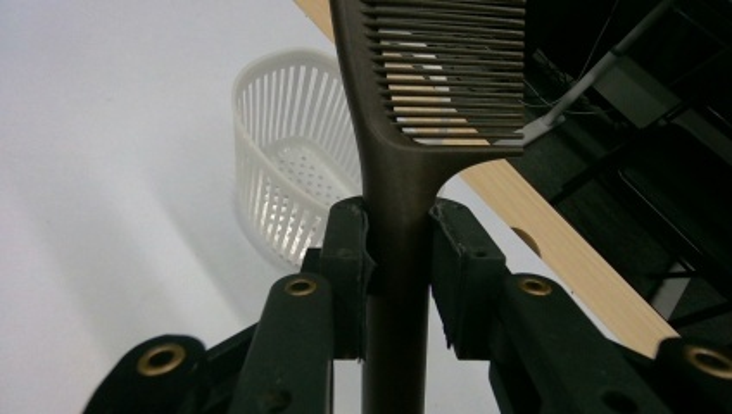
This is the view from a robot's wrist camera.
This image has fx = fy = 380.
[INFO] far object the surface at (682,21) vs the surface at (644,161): The surface at (682,21)
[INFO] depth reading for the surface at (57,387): 20 cm
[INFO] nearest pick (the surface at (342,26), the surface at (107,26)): The surface at (342,26)
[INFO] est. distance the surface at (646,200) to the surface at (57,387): 104 cm
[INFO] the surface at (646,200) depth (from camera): 85 cm
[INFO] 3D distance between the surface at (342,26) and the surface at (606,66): 153 cm
